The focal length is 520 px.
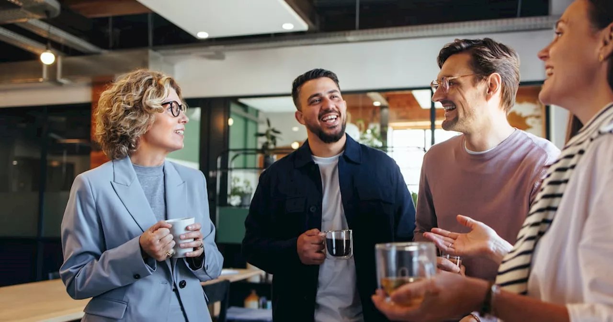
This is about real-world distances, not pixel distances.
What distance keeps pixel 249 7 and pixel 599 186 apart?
12.9ft

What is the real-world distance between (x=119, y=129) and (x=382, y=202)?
3.83 ft

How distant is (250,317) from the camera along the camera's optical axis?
175 inches

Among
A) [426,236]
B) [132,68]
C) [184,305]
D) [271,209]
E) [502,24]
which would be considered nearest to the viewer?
[426,236]

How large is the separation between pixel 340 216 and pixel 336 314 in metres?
0.42

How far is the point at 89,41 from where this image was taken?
682 cm

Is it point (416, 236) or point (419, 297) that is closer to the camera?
point (419, 297)

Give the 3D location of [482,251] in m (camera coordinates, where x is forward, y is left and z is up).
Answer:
(1.38, -0.46, -0.24)

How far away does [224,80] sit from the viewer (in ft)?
21.0

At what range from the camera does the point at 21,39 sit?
230 inches

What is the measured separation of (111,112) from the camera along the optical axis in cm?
221

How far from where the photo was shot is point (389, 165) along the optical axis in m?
2.46

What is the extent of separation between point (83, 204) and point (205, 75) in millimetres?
4657

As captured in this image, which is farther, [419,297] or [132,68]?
[132,68]

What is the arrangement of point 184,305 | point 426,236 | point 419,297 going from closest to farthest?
1. point 419,297
2. point 426,236
3. point 184,305

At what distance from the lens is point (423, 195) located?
220 centimetres

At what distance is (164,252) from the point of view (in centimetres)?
190

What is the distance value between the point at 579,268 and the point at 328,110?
156cm

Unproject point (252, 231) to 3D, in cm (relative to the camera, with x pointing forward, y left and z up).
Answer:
(247, 25, -33)

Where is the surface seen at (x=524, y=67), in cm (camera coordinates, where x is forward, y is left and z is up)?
(543, -226, 96)

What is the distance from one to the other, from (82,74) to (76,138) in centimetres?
117

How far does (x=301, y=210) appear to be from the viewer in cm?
232

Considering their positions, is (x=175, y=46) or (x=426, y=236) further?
(x=175, y=46)
